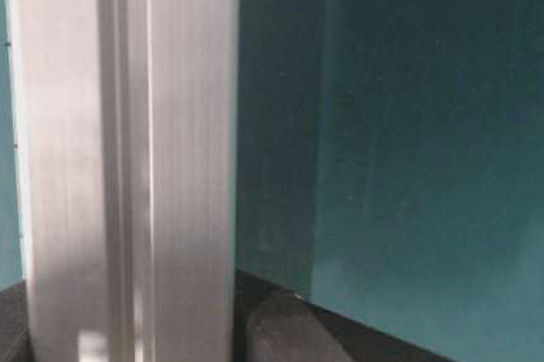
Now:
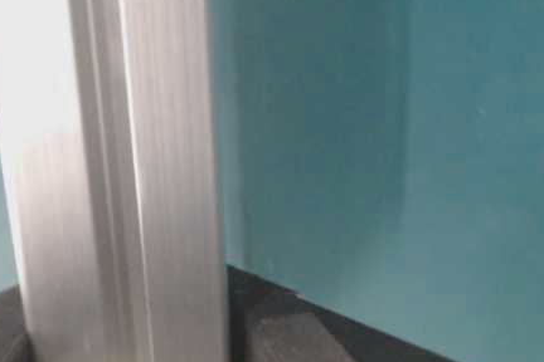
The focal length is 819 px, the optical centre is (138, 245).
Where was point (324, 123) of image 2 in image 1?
[468, 253]
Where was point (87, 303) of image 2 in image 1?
moved
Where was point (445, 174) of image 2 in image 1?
out of view
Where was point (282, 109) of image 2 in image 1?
[403, 230]
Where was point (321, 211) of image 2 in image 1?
out of view
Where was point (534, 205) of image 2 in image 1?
out of view
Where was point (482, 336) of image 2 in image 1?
out of view
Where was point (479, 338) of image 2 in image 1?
out of view
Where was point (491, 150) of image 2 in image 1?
out of view
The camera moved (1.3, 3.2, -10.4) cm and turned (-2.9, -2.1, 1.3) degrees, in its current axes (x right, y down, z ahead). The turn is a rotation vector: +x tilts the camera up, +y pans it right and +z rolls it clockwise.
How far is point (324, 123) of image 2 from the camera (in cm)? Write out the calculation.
Match in image 1: (468, 253)
Lens distortion: small
With the camera's turn undone = (468, 253) rotated by (2.9, 2.1, -1.3) degrees = (503, 203)
Disparity in x = 503 - 324 = 179 px
Pixels from centre = 503 - 138 = 365 px
Depth = (focal length · move right - pixels from centre · move ahead) / disparity = (819 · 1.3 - 365 · (-10.4)) / 179 = (1064.7 - (-3796)) / 179 = 4860.7 / 179 = 27.2 cm
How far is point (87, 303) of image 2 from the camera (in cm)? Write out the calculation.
Match in image 1: it moved, so can't triangulate
Estimated depth ≈ 11.2 cm
